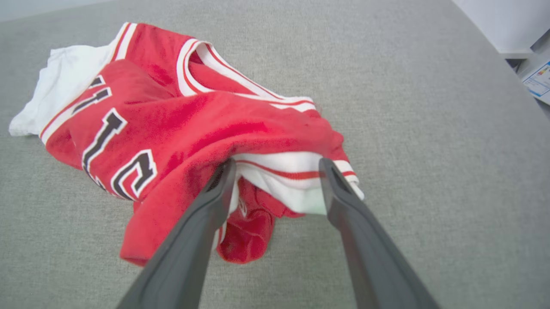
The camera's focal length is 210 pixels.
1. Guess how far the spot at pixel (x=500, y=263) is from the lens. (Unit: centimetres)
approximately 14.1 centimetres
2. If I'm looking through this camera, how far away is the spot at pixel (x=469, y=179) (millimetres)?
approximately 169 millimetres
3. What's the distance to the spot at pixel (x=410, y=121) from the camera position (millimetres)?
approximately 196 millimetres
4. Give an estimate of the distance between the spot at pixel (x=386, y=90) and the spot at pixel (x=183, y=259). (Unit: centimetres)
approximately 22.8 centimetres
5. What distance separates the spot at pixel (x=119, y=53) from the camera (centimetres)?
approximately 22.1 centimetres
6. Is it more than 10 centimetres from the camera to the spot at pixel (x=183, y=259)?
nope
